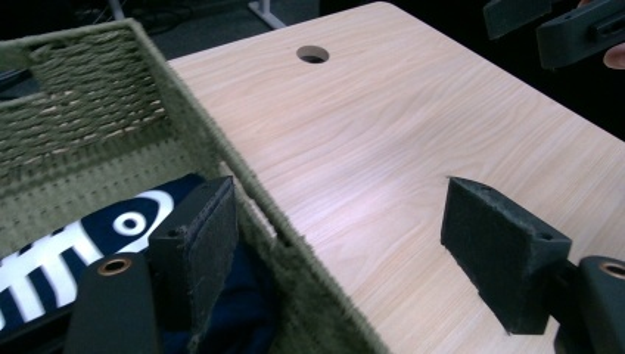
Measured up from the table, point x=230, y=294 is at 5.8 cm.
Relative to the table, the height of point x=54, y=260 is 5.8 cm.
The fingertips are 17.5 cm off the table.
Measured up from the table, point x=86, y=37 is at 11.1 cm.
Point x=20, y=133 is 4.1 cm above the table.
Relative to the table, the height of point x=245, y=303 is 6.0 cm.
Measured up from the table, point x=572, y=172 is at 0.0 cm.
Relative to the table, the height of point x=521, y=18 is 17.8 cm.
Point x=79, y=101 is 5.7 cm above the table.
